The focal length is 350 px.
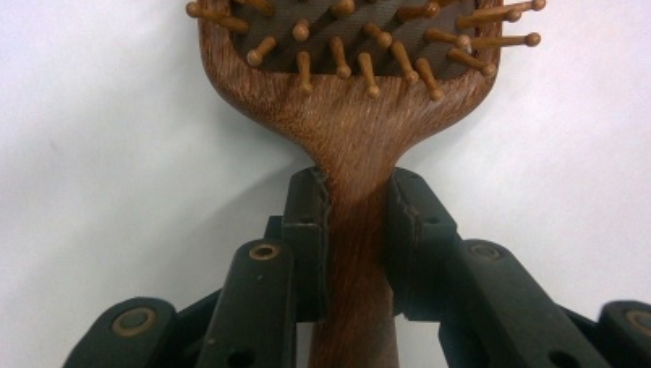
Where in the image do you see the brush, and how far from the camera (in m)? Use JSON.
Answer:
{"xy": [353, 192], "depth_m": 0.086}

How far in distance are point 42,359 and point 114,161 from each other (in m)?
0.067

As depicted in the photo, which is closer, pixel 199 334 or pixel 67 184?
pixel 199 334

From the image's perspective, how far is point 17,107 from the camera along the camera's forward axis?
109 millimetres

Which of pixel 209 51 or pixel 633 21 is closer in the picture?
pixel 209 51

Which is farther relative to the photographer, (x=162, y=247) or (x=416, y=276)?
(x=162, y=247)

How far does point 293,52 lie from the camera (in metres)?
0.085

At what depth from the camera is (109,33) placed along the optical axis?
11.0 centimetres

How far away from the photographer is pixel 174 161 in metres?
0.111

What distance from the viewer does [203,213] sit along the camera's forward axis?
0.112 m

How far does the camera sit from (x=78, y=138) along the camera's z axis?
11.0cm

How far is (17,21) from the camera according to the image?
0.109 meters

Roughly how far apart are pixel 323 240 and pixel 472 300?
29 millimetres

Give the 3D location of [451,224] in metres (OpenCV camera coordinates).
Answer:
(0.025, 0.008, 0.071)

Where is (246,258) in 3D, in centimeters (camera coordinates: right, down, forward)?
(-1.5, 1.4, 6.8)

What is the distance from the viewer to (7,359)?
10.9cm

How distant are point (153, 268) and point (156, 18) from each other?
8.0cm

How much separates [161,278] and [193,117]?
0.172 ft
